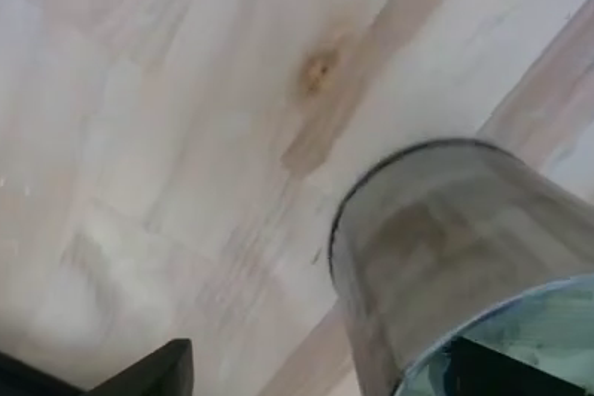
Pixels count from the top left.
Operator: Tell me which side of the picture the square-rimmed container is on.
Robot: The container is on the right, but its rim is round, not square.
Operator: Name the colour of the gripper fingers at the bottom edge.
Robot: Black.
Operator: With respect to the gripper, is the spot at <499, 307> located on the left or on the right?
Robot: Right.
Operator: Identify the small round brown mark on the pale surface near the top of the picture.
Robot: It looks like a knot in the wood grain.
